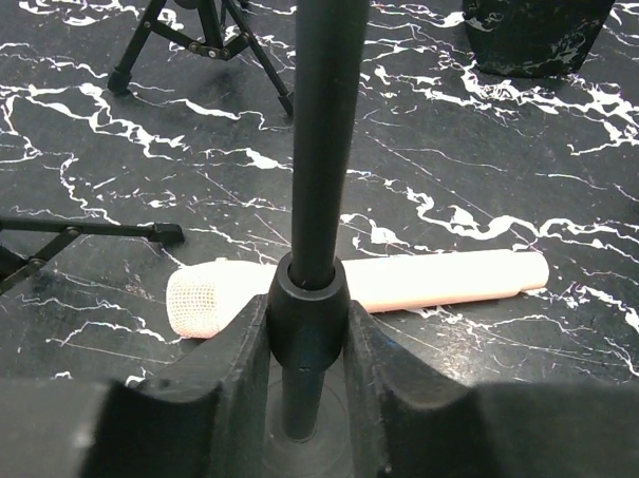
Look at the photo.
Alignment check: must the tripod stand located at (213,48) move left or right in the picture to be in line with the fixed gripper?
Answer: Right.
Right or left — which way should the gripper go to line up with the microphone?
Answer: Left.
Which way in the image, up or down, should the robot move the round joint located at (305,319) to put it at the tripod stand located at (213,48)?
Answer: Up.
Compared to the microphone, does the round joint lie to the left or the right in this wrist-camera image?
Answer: Right.
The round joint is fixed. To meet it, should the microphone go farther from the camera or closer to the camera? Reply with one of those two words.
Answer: Closer.
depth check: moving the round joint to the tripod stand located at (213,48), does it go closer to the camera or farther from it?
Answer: Farther.
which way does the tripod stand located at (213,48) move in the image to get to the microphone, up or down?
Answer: Down.
